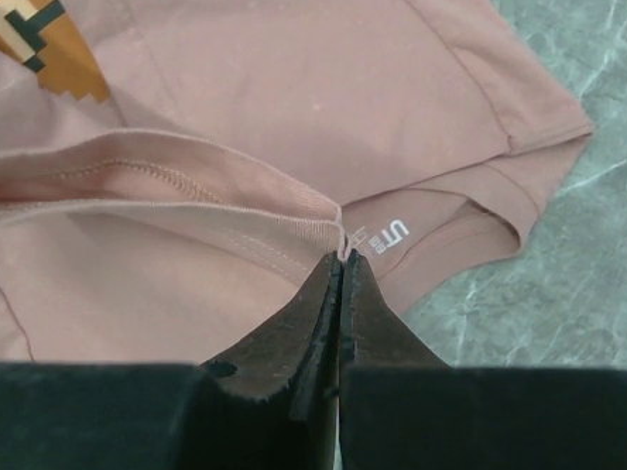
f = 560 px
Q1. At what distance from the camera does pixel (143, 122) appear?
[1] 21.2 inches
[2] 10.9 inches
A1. 2

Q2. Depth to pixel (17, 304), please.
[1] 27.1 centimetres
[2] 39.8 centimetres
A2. 1

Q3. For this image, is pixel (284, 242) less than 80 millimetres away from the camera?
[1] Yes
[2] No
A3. 2

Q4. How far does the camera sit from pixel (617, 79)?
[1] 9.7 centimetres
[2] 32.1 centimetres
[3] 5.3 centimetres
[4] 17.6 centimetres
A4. 2

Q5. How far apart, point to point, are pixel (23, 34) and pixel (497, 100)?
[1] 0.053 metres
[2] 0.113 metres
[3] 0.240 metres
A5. 3

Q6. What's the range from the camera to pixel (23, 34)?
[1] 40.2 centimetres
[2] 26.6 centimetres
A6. 2

